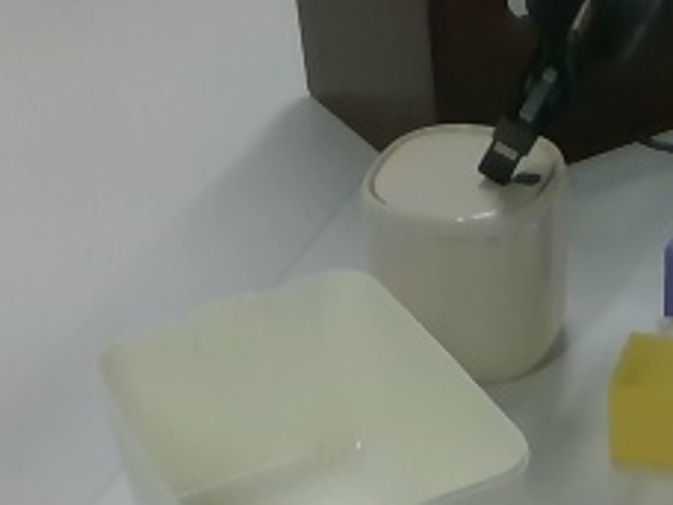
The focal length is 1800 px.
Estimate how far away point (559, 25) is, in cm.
107.2
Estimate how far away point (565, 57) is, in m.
1.083
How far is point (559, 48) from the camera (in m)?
1.080
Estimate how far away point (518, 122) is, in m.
1.095
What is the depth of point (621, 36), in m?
1.075
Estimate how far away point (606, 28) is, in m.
1.067
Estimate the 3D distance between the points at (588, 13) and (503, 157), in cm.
13.7
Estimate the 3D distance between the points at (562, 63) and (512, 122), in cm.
4.7
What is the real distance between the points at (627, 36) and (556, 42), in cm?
4.2
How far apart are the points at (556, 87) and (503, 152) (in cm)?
8.5
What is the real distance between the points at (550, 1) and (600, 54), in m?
0.044
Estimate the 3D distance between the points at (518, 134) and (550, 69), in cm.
4.6
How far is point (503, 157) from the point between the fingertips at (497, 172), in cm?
2.7
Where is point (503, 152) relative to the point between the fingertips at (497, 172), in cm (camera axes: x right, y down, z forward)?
0.3, -1.0, -2.8
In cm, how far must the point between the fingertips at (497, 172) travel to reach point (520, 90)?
7.3
